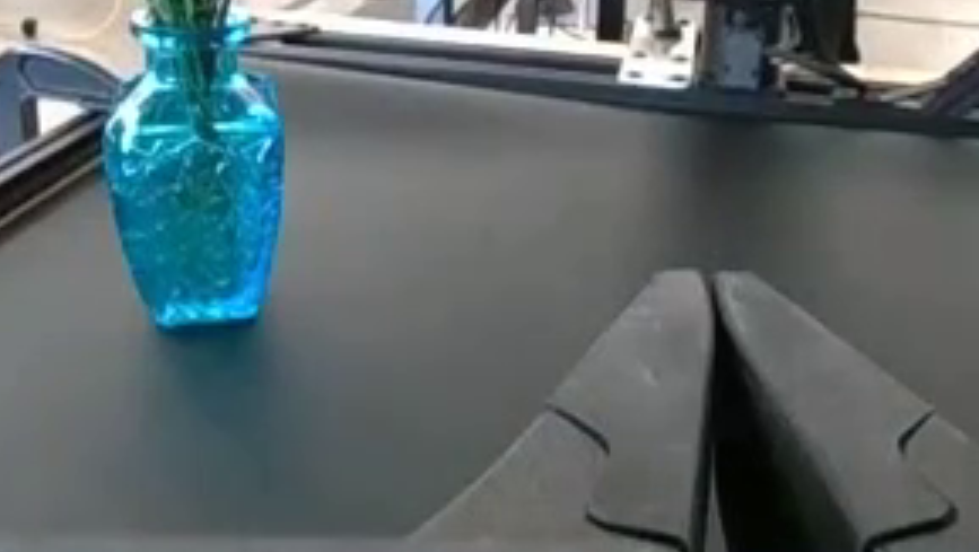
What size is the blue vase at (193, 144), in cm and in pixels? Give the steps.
True size ≈ 12.5 cm
Opposite edges: (193, 28), (193, 326)
Size in pixels = 326 − 28 = 298 px
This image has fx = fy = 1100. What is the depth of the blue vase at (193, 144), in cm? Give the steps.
Distance from the camera = focal length × true size / size in pixels = 1100 × 12.5 / 298 = 46.1 cm
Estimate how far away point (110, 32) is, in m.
3.980
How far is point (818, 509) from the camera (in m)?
0.069
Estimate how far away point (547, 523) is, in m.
0.060
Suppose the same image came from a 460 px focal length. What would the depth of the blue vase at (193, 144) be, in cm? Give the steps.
Distance from the camera = focal length × true size / size in pixels = 460 × 12.5 / 298 = 19.3 cm
